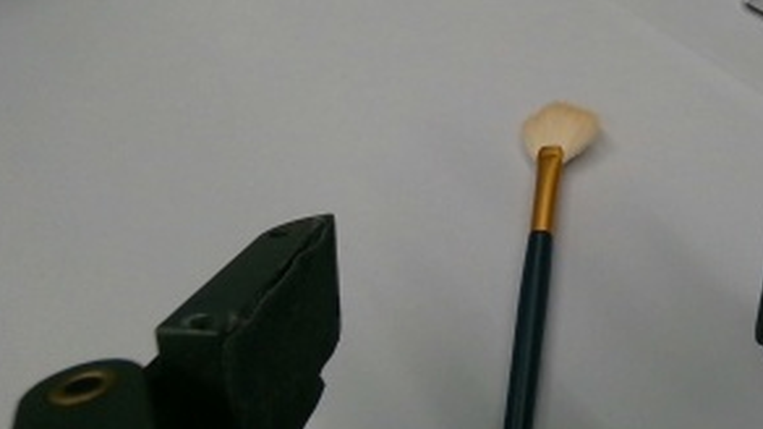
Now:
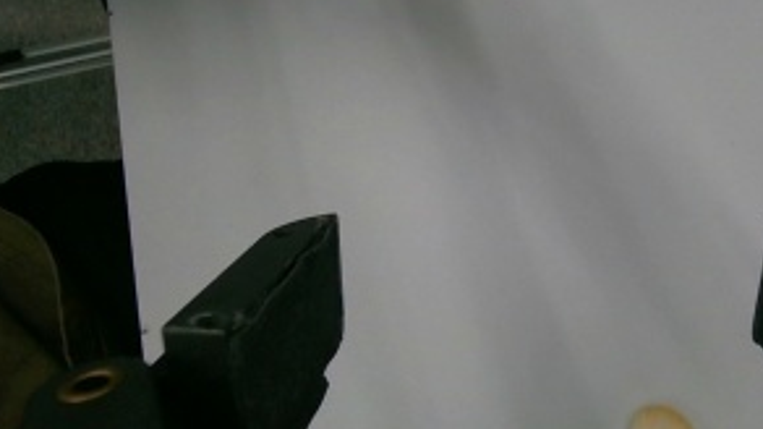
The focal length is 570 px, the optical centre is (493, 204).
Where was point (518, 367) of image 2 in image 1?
[385, 128]
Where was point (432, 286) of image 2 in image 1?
[271, 94]
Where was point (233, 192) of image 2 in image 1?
[21, 87]
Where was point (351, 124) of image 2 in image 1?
[154, 3]
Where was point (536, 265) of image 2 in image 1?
[383, 47]
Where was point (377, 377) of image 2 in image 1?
[221, 185]
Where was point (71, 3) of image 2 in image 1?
out of view
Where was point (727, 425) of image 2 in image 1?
[627, 107]
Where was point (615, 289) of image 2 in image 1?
[472, 42]
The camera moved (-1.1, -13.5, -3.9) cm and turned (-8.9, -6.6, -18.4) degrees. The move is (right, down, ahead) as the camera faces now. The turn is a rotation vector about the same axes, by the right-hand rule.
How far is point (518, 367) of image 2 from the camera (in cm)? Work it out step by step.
Match in image 1: (385, 128)
Lens distortion: small
Corrected for the turn = (385, 128) rotated by (8.9, 6.6, 18.4) degrees = (493, 17)
Parallax in y = 17 - 367 = -350 px
Pixels from centre = 17 - 204 = -187 px
Depth = (focal length * move down - pixels from centre * move ahead) / parallax = (570 * (-13.5) - (-187) * (-3.9)) / (-350) = (-7695 - 729.3) / (-350) = -8424.3 / (-350) = 24.1 cm
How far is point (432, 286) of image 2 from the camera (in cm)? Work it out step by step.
Match in image 1: (271, 94)
Lens distortion: small
Corrected for the turn = (271, 94) rotated by (8.9, 6.6, 18.4) degrees = (394, -51)
Parallax in y = -51 - 286 = -337 px
Pixels from centre = -51 - 204 = -255 px
Depth = (focal length * move down - pixels from centre * move ahead) / parallax = (570 * (-13.5) - (-255) * (-3.9)) / (-337) = (-7695 - 994.5) / (-337) = -8689.5 / (-337) = 25.8 cm
